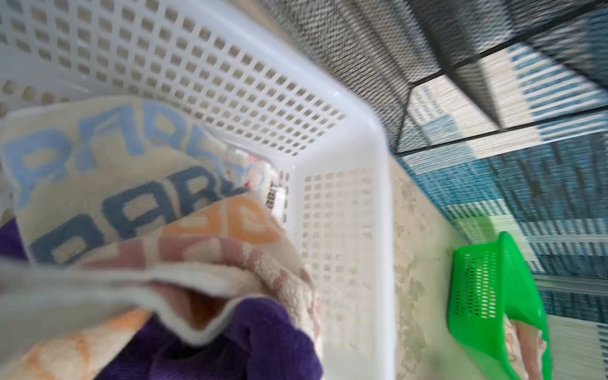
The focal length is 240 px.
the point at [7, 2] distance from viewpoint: 4.7in
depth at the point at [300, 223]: 11.2in
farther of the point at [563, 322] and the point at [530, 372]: the point at [563, 322]
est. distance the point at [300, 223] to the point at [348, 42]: 9.9in
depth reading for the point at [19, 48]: 5.4in
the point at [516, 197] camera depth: 21.7in
